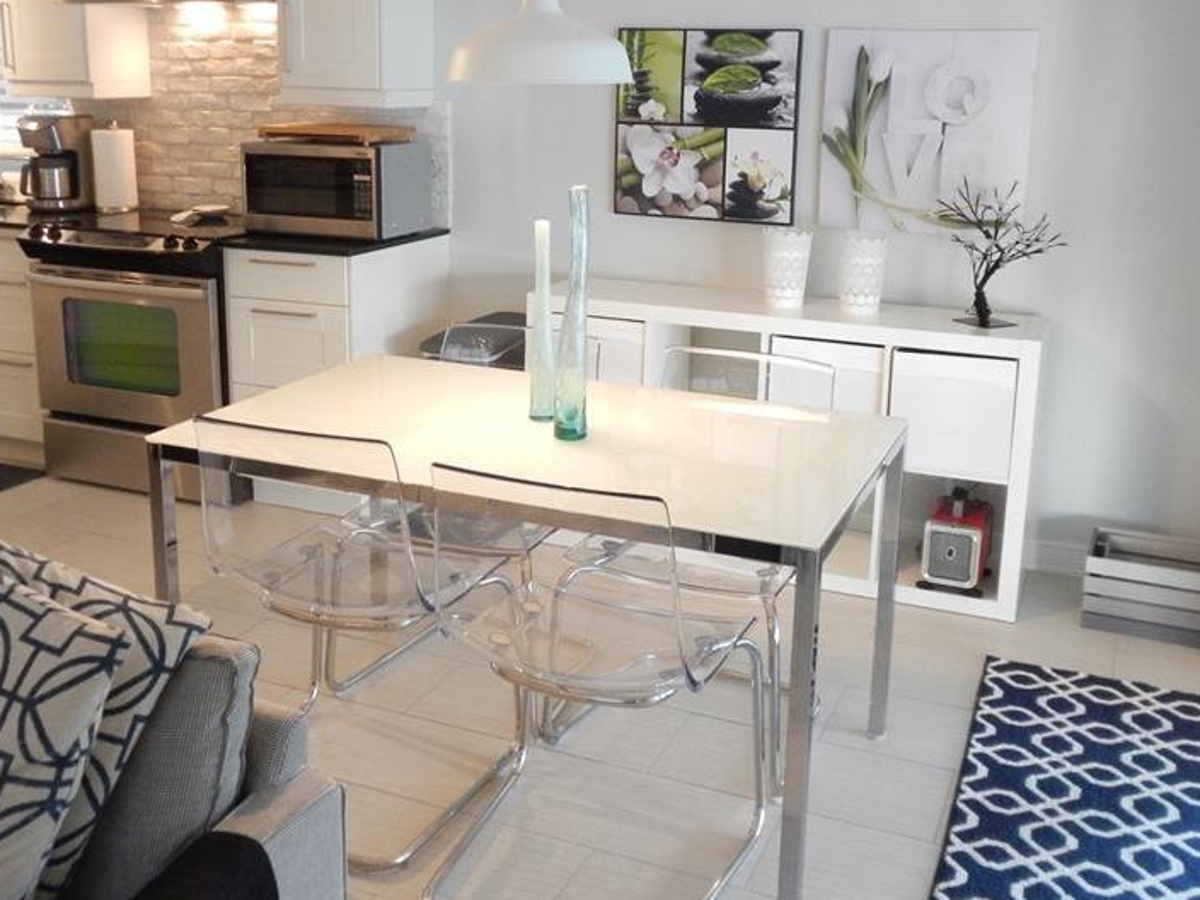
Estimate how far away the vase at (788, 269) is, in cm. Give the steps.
Opposite edges: (790, 228), (780, 309)
Actual size ≈ 24.3 cm
Size in pixels = sqrt((790 - 780)^2 + (309 - 228)^2) = 82 px
Focal length ≈ 1260 px
Distance from the camera = focal length * actual size / size in pixels = 1260 * 24.3 / 82 = 373.4 cm
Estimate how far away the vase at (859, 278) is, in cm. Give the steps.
Opposite edges: (862, 230), (858, 316)
Actual size ≈ 24.6 cm
Size in pixels = sqrt((862 - 858)^2 + (316 - 230)^2) = 86 px
Distance from the camera = focal length * actual size / size in pixels = 1260 * 24.6 / 86 = 360.4 cm
